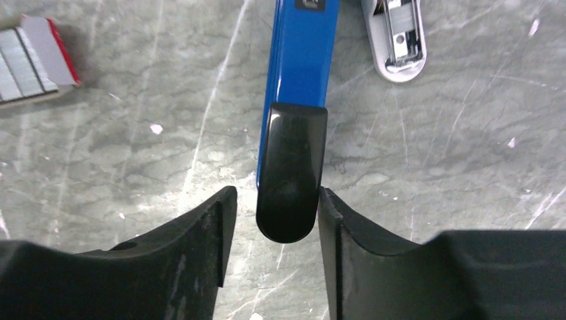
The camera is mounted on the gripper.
1. Is the separation between the blue stapler and the tool tip below 30 mm?
[A] No [B] Yes
[A]
